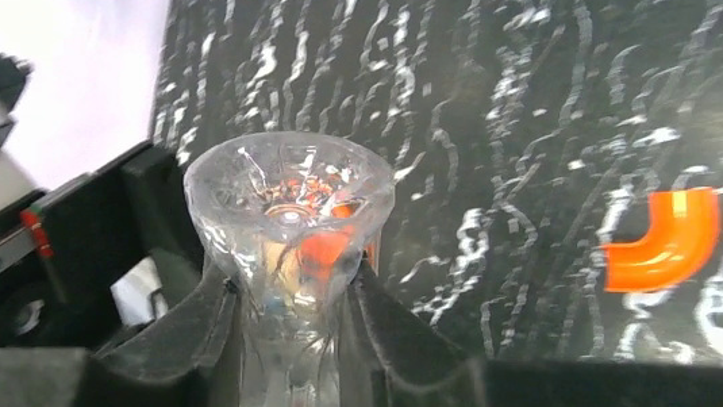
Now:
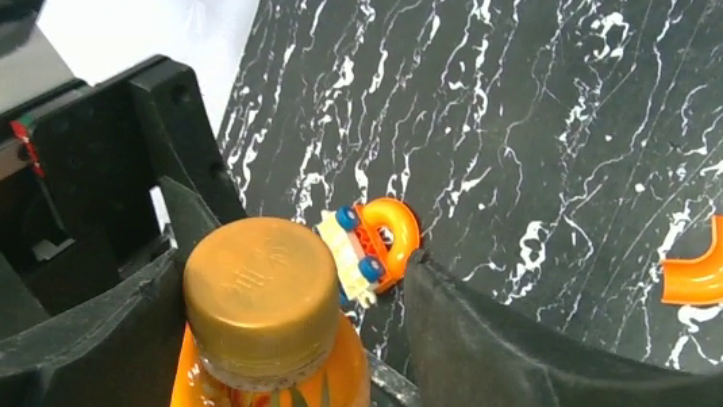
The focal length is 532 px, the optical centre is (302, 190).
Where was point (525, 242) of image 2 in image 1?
[464, 232]
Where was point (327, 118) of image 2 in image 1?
[254, 111]
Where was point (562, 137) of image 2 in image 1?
[492, 114]
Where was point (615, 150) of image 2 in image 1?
[548, 125]
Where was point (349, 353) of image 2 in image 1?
out of view
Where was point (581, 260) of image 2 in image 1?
[521, 248]
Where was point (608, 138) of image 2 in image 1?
[540, 112]
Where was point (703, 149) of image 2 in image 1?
[636, 117]
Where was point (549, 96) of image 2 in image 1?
[475, 69]
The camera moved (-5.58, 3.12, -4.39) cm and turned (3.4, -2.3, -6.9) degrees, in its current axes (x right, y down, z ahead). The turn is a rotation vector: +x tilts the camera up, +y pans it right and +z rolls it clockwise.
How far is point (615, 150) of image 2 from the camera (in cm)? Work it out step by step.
Same point in image 1: (548, 125)
Lens distortion: small
Corrected for the turn = (548, 125) rotated by (-3.4, 2.3, 6.9) degrees = (578, 188)
Disparity in y = 188 - 150 = 38 px
Pixels from centre = 188 - 190 = -2 px
Depth = (focal length * move down - pixels from centre * move ahead) / disparity = (532 * 3.12 - (-2) * (-4.39)) / 38 = (1659.84 - 8.78) / 38 = 1651.06 / 38 = 43.4 cm
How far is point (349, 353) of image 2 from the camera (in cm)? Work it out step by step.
Same point in image 1: out of view, so can't triangulate
Estimated depth: about 14.5 cm
